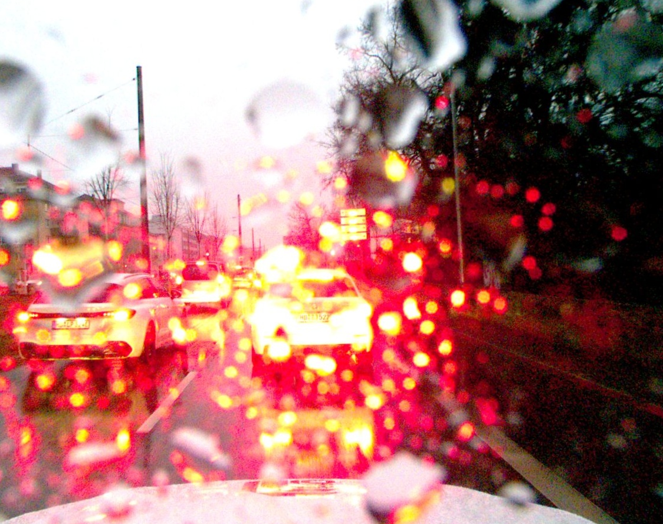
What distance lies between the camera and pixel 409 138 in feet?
66.2

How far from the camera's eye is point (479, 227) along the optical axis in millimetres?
18882

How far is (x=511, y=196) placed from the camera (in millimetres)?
12778

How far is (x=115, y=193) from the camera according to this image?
1904 centimetres

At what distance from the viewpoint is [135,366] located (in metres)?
7.62

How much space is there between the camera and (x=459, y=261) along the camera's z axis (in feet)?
67.9

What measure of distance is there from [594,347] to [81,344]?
7.46 meters

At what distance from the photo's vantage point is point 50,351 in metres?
7.39

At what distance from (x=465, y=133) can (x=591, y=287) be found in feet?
27.8

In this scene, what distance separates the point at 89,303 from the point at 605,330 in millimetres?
7367

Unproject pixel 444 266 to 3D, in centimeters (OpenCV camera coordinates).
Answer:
(431, 17, 2289)

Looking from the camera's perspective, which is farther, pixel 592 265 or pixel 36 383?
pixel 592 265

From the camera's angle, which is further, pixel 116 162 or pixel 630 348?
pixel 116 162

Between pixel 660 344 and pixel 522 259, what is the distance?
22.0 feet

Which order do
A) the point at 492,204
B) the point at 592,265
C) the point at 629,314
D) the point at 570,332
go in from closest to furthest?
the point at 629,314 → the point at 570,332 → the point at 592,265 → the point at 492,204

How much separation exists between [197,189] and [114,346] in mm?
32378

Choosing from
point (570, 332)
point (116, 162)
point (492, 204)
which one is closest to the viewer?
point (570, 332)

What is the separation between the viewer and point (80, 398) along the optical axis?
24.2ft

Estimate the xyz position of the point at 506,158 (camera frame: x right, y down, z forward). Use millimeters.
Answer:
(3842, -2284, 13215)

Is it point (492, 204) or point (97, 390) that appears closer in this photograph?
point (97, 390)

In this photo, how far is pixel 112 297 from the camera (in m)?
7.74

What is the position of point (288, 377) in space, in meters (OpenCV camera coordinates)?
(-0.63, 1.56, 7.83)

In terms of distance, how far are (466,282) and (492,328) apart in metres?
4.65
